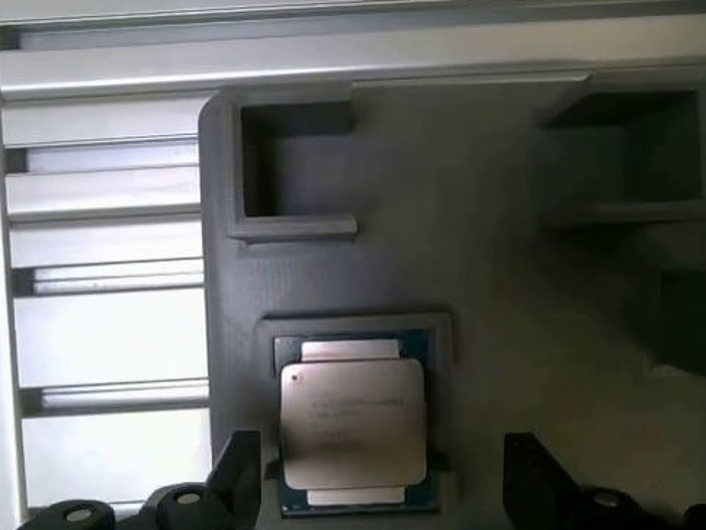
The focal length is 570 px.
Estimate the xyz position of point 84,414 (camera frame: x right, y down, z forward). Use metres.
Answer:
(-0.087, 0.049, 0.182)

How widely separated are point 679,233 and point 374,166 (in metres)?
0.098

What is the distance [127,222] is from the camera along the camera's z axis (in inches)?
7.16

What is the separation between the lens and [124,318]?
0.182m

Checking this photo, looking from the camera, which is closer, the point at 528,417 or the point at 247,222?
the point at 247,222

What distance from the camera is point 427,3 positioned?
0.184 m

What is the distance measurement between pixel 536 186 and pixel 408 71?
0.054 meters

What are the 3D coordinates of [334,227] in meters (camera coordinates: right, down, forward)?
(-0.004, -0.009, 0.138)

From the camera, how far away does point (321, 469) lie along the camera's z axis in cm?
16.2

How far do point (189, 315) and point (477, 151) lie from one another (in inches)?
4.10

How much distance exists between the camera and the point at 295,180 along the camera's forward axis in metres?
0.176

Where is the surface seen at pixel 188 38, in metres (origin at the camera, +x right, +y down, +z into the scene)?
(-0.054, -0.074, 0.184)

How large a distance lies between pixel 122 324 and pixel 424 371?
9.7cm

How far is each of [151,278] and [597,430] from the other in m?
0.150

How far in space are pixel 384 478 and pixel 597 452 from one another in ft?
0.231

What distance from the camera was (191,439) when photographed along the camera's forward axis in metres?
0.183

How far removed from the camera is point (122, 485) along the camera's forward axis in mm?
183

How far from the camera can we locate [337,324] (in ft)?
0.546

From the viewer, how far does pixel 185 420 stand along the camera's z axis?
183 mm

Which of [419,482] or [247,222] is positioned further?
[419,482]

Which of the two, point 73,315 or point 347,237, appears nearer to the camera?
point 347,237
